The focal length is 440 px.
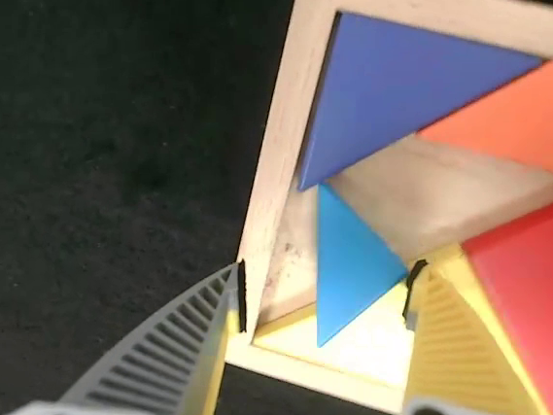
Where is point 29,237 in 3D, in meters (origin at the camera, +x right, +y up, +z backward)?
(-0.087, -0.011, -0.154)

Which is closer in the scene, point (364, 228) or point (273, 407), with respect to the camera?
point (364, 228)

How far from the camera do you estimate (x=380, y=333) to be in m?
0.141

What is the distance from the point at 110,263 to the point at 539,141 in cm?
13.5

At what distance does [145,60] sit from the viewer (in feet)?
0.418

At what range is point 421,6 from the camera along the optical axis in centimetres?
10.9

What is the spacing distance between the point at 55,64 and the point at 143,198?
0.048 meters

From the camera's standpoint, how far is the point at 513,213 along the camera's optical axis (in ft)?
0.418

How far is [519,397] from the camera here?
0.271 feet

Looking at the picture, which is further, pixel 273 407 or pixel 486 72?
pixel 273 407

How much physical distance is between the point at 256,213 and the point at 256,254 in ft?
0.047

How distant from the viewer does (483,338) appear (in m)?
0.099

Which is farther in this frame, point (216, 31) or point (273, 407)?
point (273, 407)

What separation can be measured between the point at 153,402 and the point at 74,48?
105 mm

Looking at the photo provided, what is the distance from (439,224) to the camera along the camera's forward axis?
0.132 meters

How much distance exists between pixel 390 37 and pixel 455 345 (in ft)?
0.249

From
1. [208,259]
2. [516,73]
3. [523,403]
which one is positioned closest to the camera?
[523,403]

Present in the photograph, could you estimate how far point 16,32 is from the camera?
0.443 feet

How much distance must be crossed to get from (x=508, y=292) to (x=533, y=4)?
0.248ft

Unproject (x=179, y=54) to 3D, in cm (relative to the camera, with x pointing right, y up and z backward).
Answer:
(-2.8, 4.3, -12.5)

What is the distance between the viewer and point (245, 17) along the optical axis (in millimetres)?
121

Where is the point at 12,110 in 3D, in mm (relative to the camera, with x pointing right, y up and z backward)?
(-85, 31, -142)

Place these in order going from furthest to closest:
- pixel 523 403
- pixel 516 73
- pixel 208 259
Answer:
pixel 208 259
pixel 516 73
pixel 523 403
